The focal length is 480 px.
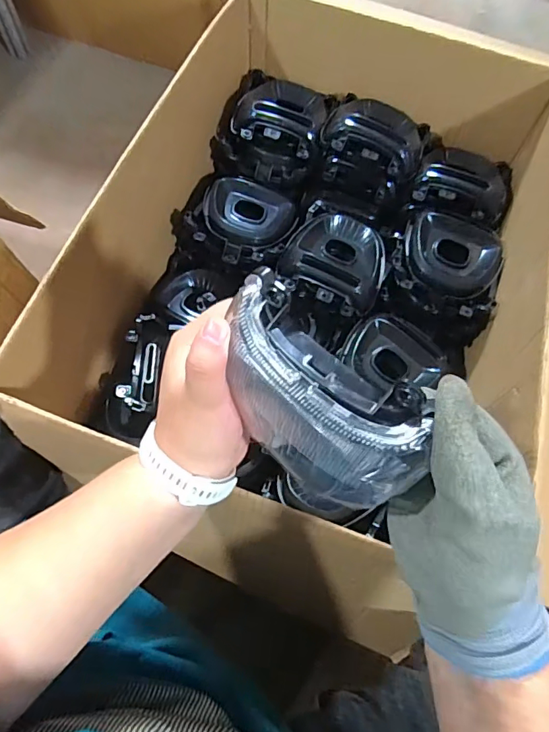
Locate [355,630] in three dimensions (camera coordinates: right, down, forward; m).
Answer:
(0.079, 0.258, 0.467)

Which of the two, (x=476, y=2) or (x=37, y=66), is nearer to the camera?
(x=37, y=66)

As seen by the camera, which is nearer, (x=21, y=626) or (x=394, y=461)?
(x=394, y=461)

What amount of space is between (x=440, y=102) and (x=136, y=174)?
426 mm

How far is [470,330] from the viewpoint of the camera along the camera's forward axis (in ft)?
2.06

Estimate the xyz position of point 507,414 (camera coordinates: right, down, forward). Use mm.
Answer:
(228, 47, 469)

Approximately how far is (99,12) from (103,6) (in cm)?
2.2

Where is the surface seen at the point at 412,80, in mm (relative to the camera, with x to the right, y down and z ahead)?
(185, -384, 643)

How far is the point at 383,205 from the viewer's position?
67.7cm

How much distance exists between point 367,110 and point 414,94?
75mm

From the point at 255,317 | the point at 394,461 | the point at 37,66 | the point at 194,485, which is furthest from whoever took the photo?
the point at 37,66

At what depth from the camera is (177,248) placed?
2.310ft

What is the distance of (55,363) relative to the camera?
479 mm

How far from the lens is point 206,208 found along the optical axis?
63.8 cm

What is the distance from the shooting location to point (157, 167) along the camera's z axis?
0.57 metres

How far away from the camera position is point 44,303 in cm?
43.0

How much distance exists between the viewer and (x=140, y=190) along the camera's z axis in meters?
0.55

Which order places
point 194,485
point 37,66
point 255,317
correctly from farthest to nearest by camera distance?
1. point 37,66
2. point 194,485
3. point 255,317

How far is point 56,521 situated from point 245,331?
16.8 centimetres

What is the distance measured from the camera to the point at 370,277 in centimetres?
60.9

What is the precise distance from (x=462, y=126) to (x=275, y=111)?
10.31 inches

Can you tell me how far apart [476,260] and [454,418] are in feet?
1.51
